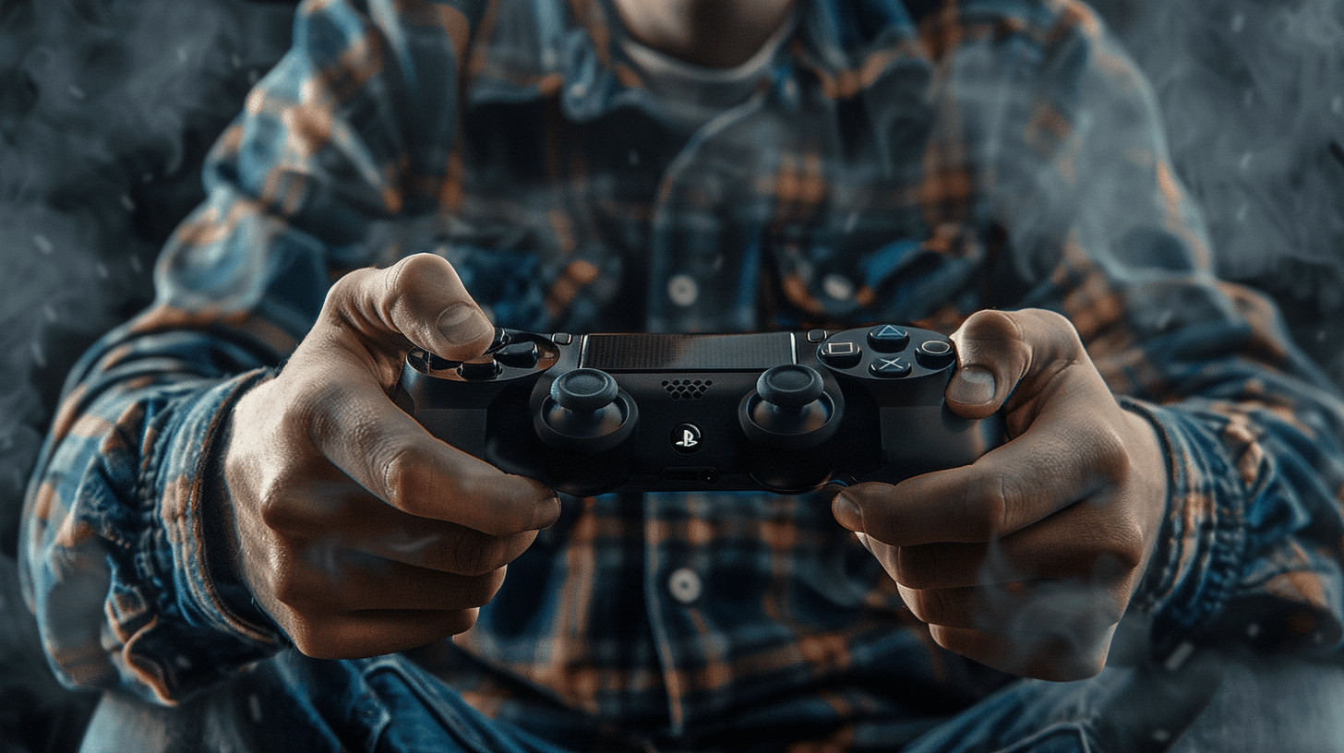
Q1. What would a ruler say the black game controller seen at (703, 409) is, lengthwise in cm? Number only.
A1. 15.5

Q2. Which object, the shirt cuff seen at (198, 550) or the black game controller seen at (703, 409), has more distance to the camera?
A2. shirt cuff

